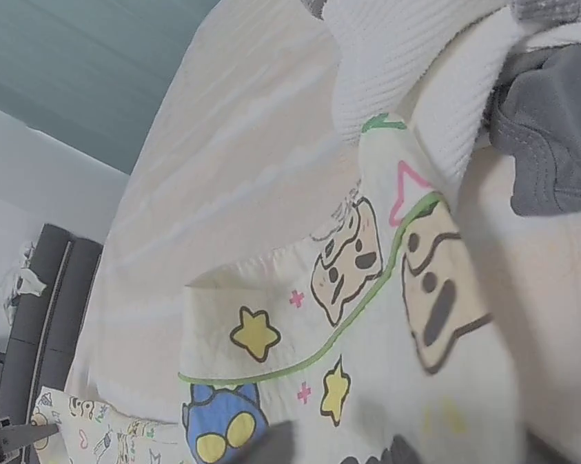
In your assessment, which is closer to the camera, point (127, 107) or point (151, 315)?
point (151, 315)

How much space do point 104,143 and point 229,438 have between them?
7.232 ft

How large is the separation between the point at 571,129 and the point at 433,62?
0.159 ft

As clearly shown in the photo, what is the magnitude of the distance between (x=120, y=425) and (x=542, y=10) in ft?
1.270

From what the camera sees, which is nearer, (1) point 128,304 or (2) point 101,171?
(1) point 128,304

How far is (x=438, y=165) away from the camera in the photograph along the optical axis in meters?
0.105

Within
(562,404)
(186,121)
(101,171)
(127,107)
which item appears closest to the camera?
(562,404)

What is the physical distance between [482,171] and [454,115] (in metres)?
0.029

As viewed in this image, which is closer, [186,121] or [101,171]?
[186,121]

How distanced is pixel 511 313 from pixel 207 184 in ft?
0.922

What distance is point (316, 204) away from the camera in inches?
7.26

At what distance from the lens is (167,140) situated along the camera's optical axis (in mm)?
562

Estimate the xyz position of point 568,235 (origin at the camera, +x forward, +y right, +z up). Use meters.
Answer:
(0.083, 0.080, -0.001)

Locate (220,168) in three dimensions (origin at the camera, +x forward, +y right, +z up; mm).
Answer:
(314, -62, 55)

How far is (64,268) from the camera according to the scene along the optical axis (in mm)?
1802

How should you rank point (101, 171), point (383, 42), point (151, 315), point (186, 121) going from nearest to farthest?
1. point (383, 42)
2. point (151, 315)
3. point (186, 121)
4. point (101, 171)

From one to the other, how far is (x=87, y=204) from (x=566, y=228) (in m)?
2.257

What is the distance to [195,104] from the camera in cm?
51.3

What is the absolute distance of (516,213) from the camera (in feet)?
0.319

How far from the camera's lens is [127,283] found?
42.1 cm

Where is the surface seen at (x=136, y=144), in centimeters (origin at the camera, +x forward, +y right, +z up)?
(199.8, -88.3, 48.8)

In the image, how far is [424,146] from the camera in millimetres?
110

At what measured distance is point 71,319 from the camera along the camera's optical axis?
1742 mm
